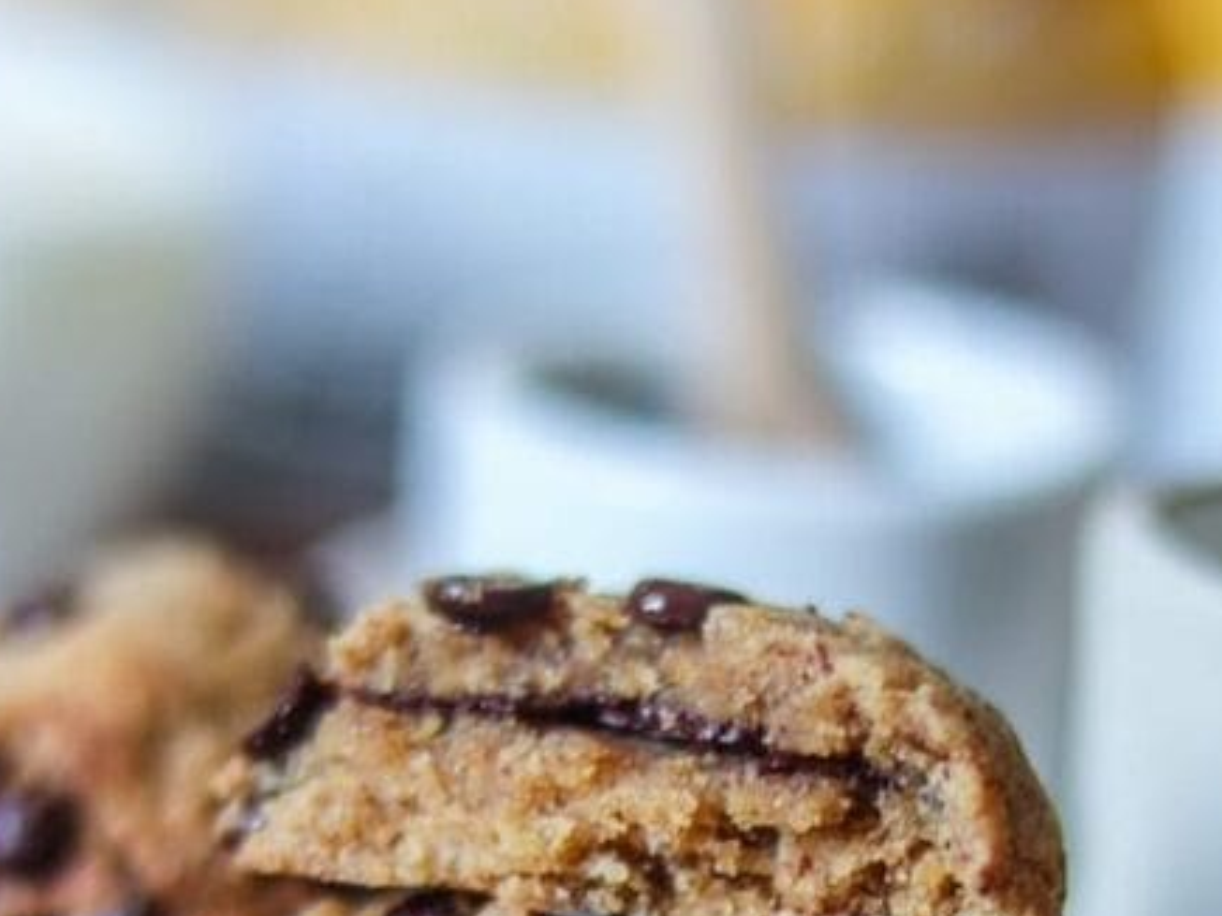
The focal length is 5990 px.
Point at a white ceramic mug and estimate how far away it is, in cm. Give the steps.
Position in the image: (796, 515)
Opposite edges: (408, 470), (1094, 490)
Size in the image = √((1094 - 408)² + (490 - 470)²) = 686 px
Real size ≈ 7.0 cm
Depth = focal length · real size / size in the image = 5990 · 7.0 / 686 = 61.1 cm
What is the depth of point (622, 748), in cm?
44.6
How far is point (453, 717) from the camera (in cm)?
45.2
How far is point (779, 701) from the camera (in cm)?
44.4
